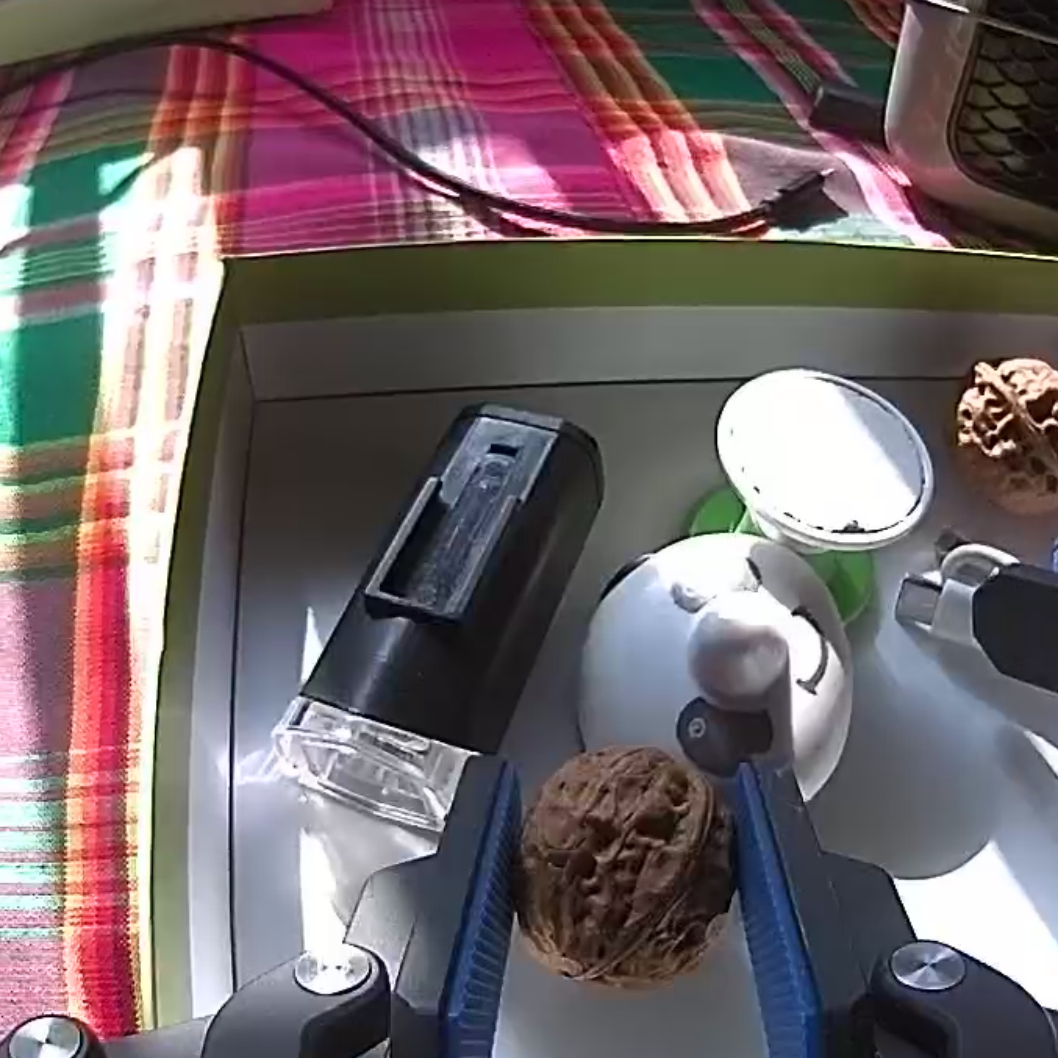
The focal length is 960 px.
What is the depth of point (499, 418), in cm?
15.3
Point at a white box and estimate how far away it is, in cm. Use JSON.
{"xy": [188, 602], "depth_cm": 11.8}
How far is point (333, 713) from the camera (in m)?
0.117
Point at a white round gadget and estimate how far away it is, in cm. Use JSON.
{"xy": [719, 680], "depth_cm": 12.8}
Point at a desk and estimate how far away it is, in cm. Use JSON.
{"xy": [469, 102], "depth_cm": 25.6}
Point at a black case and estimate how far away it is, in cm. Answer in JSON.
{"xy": [453, 602], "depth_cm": 12.7}
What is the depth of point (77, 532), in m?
0.152
